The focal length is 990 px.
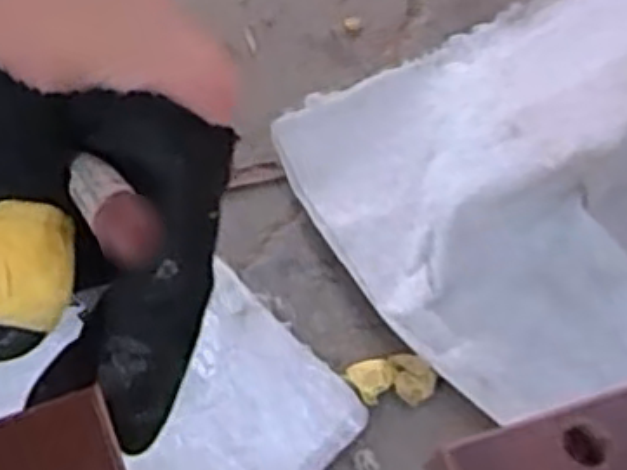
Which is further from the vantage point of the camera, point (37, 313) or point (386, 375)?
point (386, 375)

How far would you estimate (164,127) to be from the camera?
0.730 feet

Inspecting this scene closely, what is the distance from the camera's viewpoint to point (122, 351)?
23.1 centimetres

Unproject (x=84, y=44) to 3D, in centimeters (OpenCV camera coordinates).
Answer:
(-5.2, -4.3, 21.8)

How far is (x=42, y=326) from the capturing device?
0.219 m

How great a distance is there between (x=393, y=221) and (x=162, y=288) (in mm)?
736

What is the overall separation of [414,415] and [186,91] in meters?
0.705

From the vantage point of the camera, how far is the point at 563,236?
0.923 m

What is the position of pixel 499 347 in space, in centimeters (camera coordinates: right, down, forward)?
(15.8, 9.7, 91.8)

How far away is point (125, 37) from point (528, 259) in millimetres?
740

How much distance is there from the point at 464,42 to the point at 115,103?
832 millimetres

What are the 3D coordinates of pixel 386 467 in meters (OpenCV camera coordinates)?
(0.058, 0.195, 0.876)

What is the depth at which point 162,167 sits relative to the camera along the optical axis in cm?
22.4

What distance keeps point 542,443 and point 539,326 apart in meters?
0.703

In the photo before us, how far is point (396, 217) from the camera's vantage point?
0.955m

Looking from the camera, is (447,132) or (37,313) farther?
(447,132)

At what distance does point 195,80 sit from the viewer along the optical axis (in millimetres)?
230

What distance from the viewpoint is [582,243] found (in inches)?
36.37

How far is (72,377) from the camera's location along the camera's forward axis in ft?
0.789
